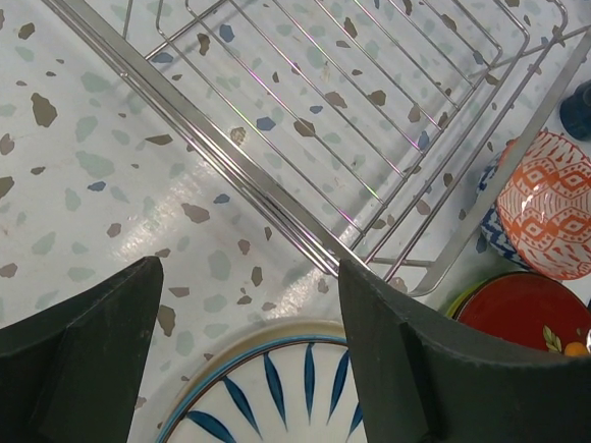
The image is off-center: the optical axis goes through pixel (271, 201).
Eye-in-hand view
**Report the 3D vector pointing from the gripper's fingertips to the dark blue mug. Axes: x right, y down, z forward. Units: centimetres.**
(31.0, -11.8, 24.0)

